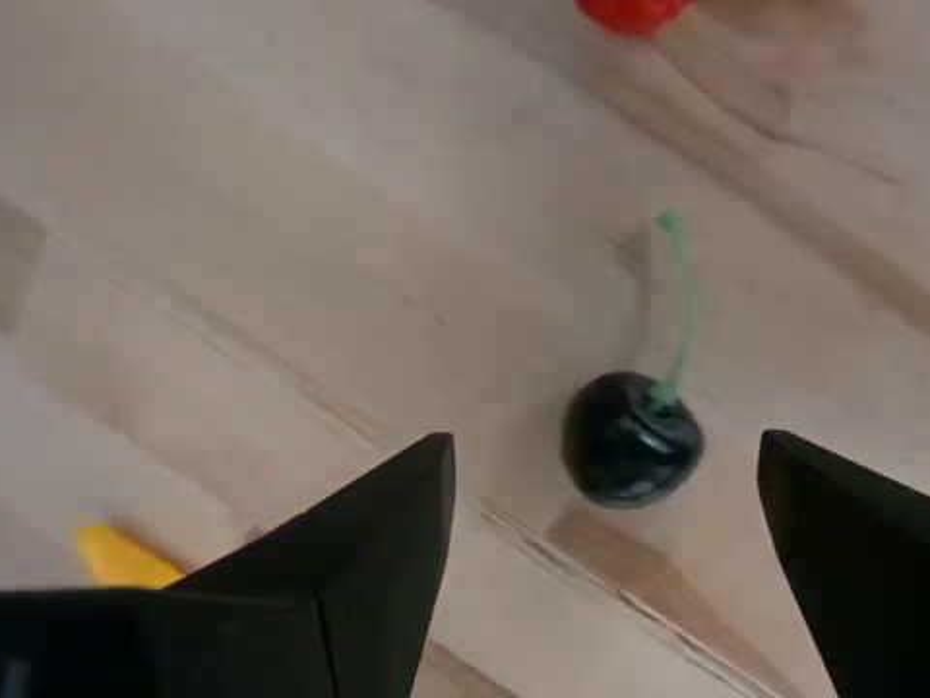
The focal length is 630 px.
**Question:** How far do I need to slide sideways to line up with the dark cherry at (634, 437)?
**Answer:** Right by 0.004 meters.

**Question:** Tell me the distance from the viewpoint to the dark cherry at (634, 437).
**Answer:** ~0.113 meters.

